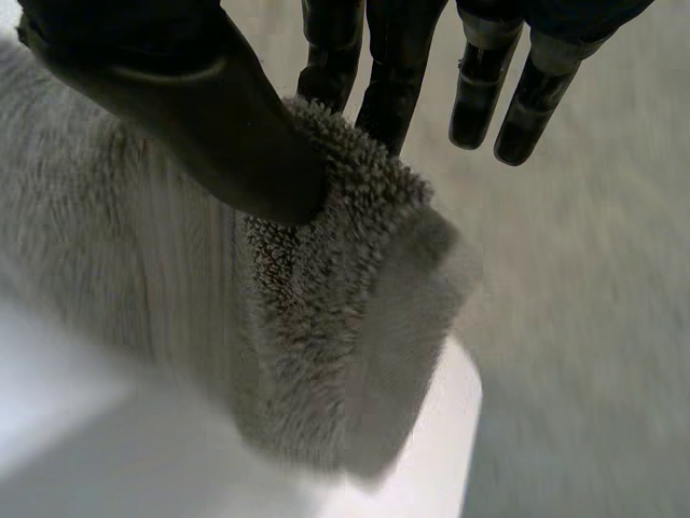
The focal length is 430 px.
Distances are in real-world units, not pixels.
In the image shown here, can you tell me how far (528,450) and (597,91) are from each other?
0.48 metres

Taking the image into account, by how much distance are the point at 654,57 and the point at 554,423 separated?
45.8cm

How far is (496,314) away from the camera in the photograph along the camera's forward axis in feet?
1.93

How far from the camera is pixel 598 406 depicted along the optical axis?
1.788ft

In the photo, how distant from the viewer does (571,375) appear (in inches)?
21.75

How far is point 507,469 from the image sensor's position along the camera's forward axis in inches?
24.59

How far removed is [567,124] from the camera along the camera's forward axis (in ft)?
1.61

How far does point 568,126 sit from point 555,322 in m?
0.24

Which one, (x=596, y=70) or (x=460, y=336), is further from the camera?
(x=460, y=336)

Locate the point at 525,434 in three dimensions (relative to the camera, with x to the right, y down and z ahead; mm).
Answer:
(263, 255, 601)

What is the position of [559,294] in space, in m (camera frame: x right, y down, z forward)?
(0.278, 0.049, 0.539)

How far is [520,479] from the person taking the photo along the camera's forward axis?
61.8 cm

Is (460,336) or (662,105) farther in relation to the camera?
(460,336)

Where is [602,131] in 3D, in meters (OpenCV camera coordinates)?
(0.295, -0.140, 0.475)

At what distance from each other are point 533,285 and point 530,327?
0.193 ft

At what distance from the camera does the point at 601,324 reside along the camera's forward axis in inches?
20.57

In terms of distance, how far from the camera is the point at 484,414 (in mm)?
624

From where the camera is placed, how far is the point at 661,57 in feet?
1.42

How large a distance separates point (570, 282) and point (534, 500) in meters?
0.33

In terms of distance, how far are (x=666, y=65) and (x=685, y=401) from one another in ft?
1.25
